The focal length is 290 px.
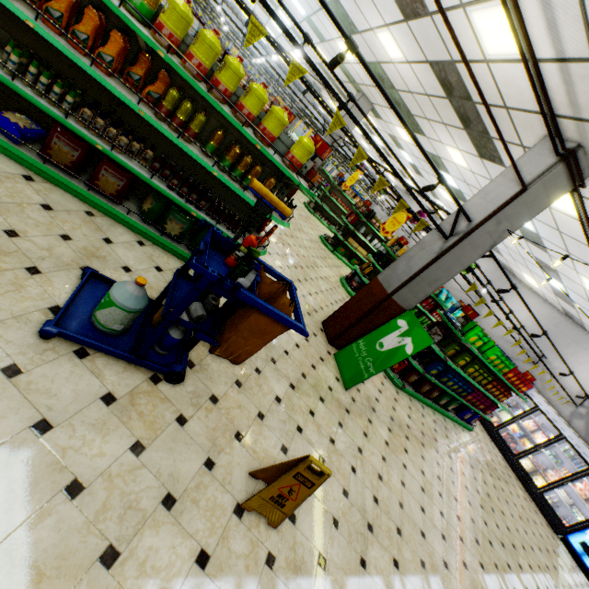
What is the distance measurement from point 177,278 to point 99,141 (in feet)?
6.32

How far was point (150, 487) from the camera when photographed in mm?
2105

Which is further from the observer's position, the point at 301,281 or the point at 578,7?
the point at 301,281

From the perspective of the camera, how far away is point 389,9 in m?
5.64

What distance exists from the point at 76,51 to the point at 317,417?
4.89 m

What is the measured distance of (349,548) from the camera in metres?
3.01

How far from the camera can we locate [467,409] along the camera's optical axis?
8.91 metres

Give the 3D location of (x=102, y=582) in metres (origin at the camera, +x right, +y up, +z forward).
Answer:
(-1.07, -1.60, 1.64)

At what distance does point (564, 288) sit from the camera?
9508 millimetres

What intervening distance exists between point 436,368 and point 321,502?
5.03 metres

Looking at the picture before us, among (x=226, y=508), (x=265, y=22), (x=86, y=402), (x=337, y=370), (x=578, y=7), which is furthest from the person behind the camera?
(x=265, y=22)

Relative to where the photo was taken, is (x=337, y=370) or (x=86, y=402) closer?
(x=86, y=402)

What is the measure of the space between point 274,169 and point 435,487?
6013 mm

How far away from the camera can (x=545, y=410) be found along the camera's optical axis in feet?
33.4

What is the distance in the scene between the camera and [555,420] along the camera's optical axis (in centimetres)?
989

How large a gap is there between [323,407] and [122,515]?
115 inches

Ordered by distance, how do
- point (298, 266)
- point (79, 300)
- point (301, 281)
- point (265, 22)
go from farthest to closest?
point (265, 22) > point (298, 266) > point (301, 281) > point (79, 300)

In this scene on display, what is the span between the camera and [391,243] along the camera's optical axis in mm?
9719

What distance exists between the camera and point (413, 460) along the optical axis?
531 cm

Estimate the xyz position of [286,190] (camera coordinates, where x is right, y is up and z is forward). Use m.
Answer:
(-0.12, 1.56, 4.44)

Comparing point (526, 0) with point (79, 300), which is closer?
point (79, 300)

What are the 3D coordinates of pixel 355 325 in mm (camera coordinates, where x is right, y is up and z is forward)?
(1204, -606, 5793)

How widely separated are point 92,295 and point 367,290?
465cm
